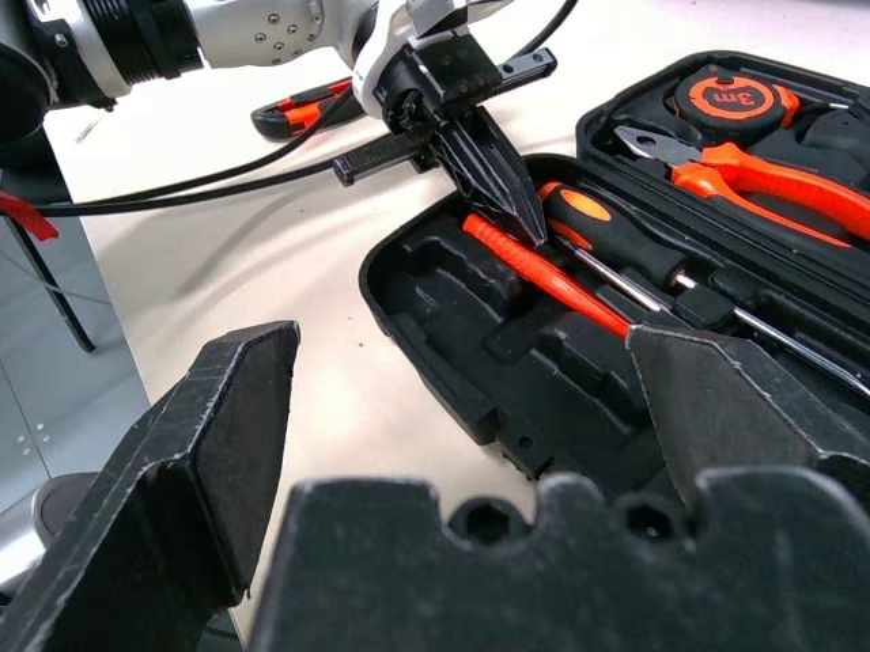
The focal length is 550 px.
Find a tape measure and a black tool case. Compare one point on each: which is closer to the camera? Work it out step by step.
Tape measure: pixel (738, 107), depth ≈ 29.3 cm
Black tool case: pixel (536, 381), depth ≈ 22.3 cm
Depths: 22.3 < 29.3
Answer: black tool case
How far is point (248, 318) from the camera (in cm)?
27.9
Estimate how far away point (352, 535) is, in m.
0.048
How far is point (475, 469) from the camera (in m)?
0.213
